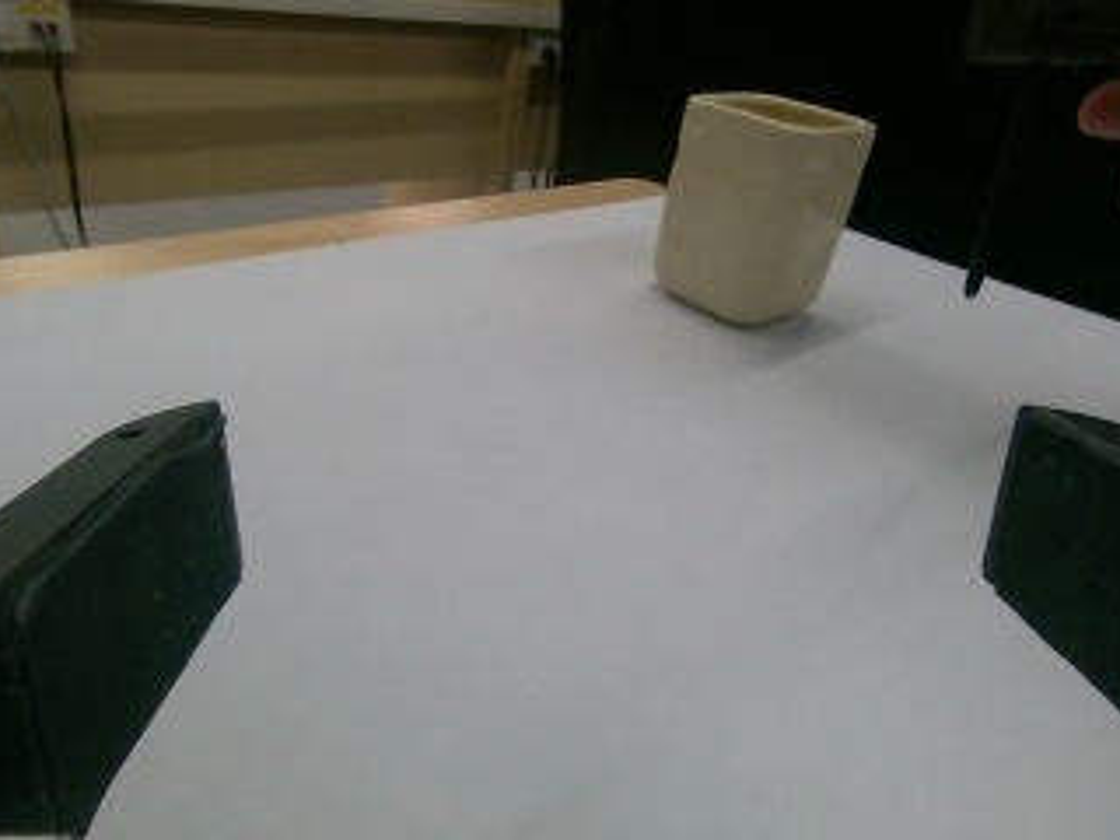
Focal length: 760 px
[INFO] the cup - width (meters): 0.097
